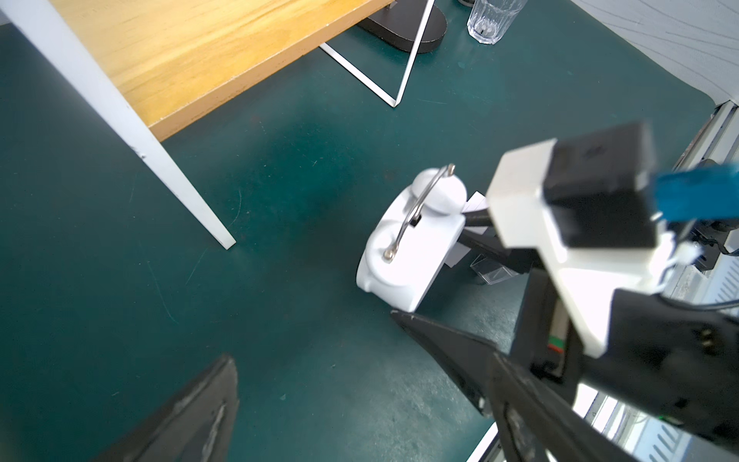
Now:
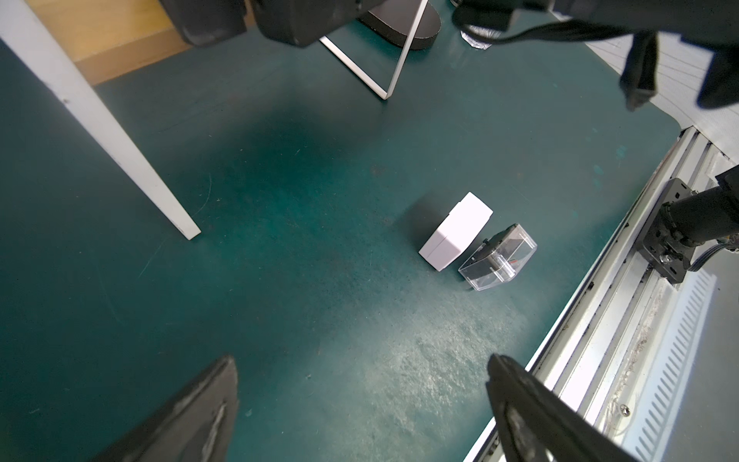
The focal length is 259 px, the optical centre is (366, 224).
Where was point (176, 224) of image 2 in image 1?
[216, 236]
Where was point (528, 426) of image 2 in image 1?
on the gripper
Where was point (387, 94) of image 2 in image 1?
[396, 101]
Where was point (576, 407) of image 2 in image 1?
[593, 395]
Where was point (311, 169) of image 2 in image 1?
[328, 178]
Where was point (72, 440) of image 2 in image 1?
[145, 417]
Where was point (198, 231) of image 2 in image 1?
[233, 241]
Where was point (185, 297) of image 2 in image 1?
[225, 298]
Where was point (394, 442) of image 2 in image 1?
[413, 425]
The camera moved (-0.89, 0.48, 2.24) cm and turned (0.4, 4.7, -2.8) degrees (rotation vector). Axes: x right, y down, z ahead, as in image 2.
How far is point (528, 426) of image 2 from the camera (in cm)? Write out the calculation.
In image 1: it moves with the camera, so can't triangulate
Depth by eye ≈ 7.6 cm
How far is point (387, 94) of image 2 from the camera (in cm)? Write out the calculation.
In image 1: (396, 101)
Lens distortion: small, but non-square pixels can throw off triangulation
Depth by eye ≈ 35.3 cm
